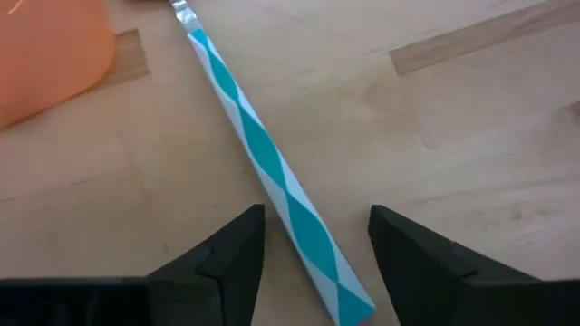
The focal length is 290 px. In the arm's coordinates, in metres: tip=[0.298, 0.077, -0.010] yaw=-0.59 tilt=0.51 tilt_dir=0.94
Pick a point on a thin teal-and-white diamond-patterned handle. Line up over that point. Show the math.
Thin teal-and-white diamond-patterned handle: at (349, 303)
Spot straight below the gripper: (319, 216)
Offset right in the picture ≈ 0.010 m
Offset up in the picture ≈ -0.031 m
Picture right, in the arm's axes = (cos(yaw), sin(yaw)) = (cos(-0.59), sin(-0.59)) = (0.831, -0.556)
Picture up, in the arm's axes = (-sin(yaw), cos(yaw)) = (0.556, 0.831)
Move = offset right * picture right + offset up * picture up = 0.010 * (0.831, -0.556) + (-0.031) * (0.556, 0.831) = (-0.009, -0.031) m
New position = tip + move = (0.298, 0.077) + (-0.009, -0.031) = (0.289, 0.046) m
Distance to move = sqrt((-0.009)^2 + (-0.031)^2) = 0.032 m
Lined up before moving (within 0.02 m)? 0.032 >= 0.02, so no
